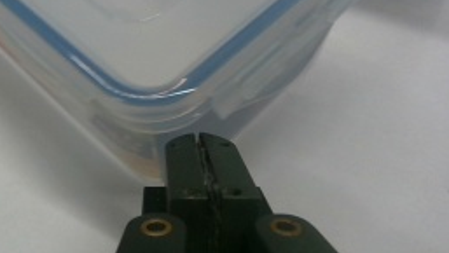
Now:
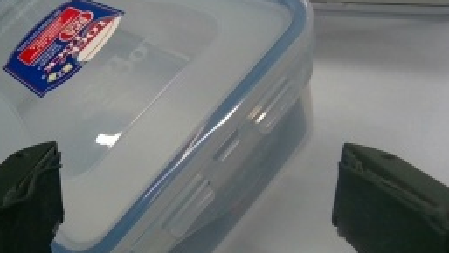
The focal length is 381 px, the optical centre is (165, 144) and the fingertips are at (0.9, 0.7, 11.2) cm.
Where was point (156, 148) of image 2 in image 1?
[234, 5]
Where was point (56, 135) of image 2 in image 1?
out of view
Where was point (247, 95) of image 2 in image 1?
out of view
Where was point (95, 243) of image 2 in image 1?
[169, 86]
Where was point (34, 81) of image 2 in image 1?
out of view
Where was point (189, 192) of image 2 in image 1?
[268, 55]
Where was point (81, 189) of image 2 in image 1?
[146, 33]
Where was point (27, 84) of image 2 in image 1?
out of view
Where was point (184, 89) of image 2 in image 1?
out of view
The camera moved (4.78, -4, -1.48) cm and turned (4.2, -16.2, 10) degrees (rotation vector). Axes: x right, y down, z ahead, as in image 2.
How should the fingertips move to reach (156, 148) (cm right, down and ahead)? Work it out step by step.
Same point in image 1: (234, 5)
Lens distortion: small
With the camera's turn undone = (234, 5) rotated by (-4.2, 16.2, -10) degrees = (325, 5)
Disparity in x = 325 - 156 = 169 px
Pixels from centre = 325 - 165 = 160 px
Depth = (focal length * move right - pixels from centre * move ahead) / disparity = (381 * 4.78 - 160 * (-1.48)) / 169 = (1821.18 - (-236.8)) / 169 = 2057.98 / 169 = 12.2 cm
Right of the camera = (x - centre x) * depth / focal length = (156 - 165) * 12.2 / 381 = -0.3 cm
Down from the camera = (y - centre y) * depth / focal length = (148 - 144) * 12.2 / 381 = 0.1 cm
Offset = (right, down, depth) - fingertips = (-0.3, 0.1, 12.2) - (0.9, 0.7, 11.2) = (-1.2, -0.6, 1.0) cm
Would closing now pinch that exact spot? maybe
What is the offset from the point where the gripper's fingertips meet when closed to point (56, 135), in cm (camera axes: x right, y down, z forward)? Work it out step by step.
Same point in image 1: out of view, so can't triangulate
Estimated depth ≈ 14.1 cm
Right of the camera = (x - centre x) * depth / focal length = (56 - 165) * 14.1 / 381 = -4.0 cm
Down from the camera = (y - centre y) * depth / focal length = (135 - 144) * 14.1 / 381 = -0.3 cm
Offset = (right, down, depth) - fingertips = (-4.0, -0.3, 14.1) - (0.9, 0.7, 11.2) = (-4.9, -1.0, 2.9) cm
Would closing now pinch that exact spot? no
